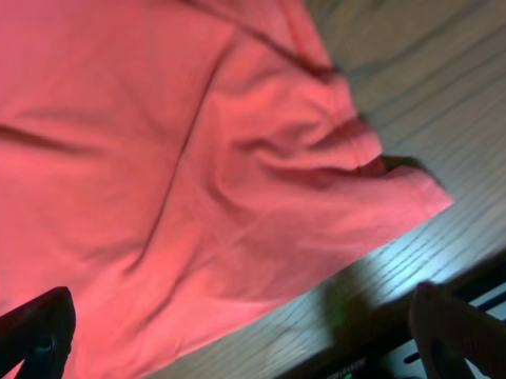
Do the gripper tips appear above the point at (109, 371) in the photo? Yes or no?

yes

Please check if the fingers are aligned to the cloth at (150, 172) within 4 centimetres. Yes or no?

no

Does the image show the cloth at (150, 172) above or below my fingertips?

above

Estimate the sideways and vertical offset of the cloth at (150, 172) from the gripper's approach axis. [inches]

left: 3.1 inches, then down: 1.6 inches

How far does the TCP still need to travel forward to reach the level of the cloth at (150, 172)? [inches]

roughly 8.1 inches

